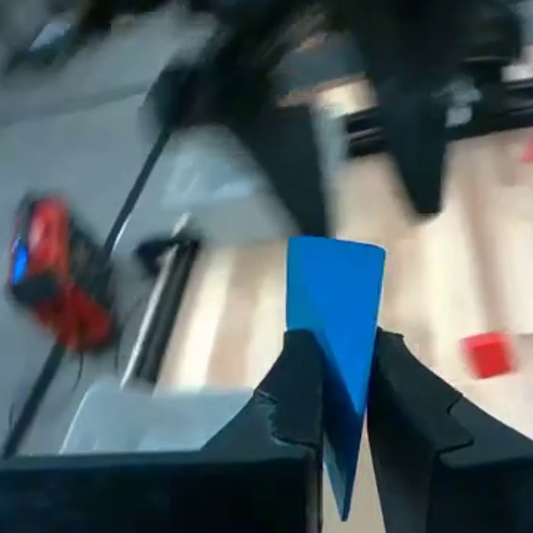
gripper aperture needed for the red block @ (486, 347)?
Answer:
3.3 cm
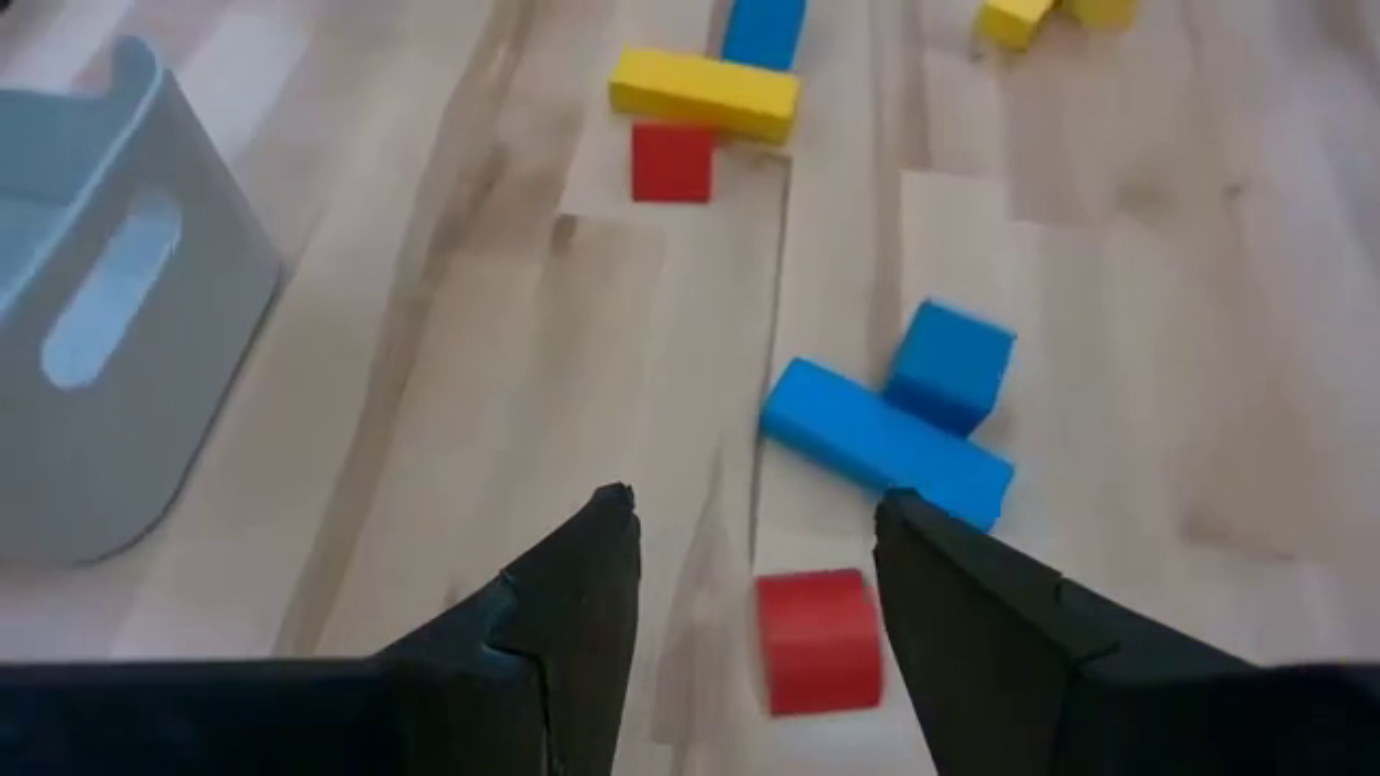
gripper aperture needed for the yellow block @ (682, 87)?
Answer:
2.7 cm
